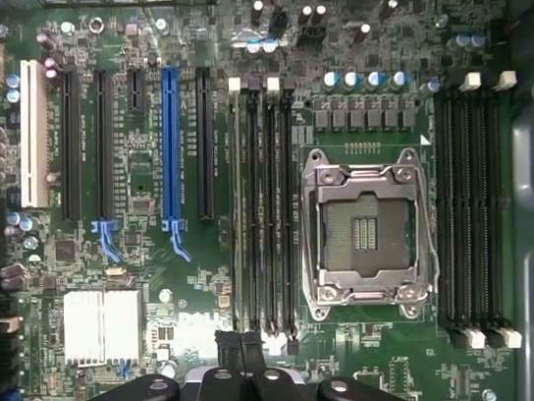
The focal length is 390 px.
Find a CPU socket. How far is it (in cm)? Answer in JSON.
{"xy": [368, 251], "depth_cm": 23.1}
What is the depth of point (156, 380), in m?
0.093
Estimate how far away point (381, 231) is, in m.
0.231
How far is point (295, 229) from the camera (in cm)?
23.3
